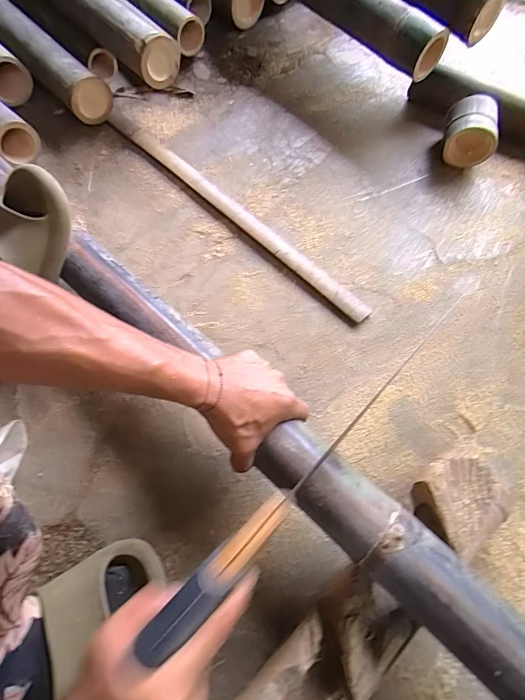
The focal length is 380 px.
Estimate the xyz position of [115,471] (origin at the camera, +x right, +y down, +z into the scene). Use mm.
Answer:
(-183, 152, 470)

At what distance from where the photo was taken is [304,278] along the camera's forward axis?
0.540 meters

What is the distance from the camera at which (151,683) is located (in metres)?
0.236

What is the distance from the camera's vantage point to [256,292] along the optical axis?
546 millimetres

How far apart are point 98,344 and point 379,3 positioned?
2.126 feet

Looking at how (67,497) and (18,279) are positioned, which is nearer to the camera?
(18,279)

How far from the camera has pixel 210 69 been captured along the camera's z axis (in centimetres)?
73.5

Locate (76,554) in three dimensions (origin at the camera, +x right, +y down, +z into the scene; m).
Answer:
(-0.220, 0.242, 0.447)

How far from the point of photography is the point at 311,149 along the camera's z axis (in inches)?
24.95

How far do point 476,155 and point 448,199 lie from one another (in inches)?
3.19

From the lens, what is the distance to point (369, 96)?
2.206 feet

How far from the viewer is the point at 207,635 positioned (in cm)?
25.3

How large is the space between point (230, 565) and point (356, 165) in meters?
0.592

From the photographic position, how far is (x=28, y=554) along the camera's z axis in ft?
0.930

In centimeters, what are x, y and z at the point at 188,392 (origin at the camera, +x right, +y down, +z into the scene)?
(-5.9, 3.4, 30.4)

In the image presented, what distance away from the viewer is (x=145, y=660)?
239 millimetres

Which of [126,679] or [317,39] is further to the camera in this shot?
[317,39]

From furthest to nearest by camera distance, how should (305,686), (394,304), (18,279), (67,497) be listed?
(394,304), (67,497), (305,686), (18,279)

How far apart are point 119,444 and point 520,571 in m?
0.482

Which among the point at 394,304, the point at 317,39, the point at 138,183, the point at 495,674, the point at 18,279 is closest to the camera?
the point at 18,279

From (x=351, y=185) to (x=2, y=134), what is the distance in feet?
1.810

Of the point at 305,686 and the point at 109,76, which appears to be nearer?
the point at 305,686

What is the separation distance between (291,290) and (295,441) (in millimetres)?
253
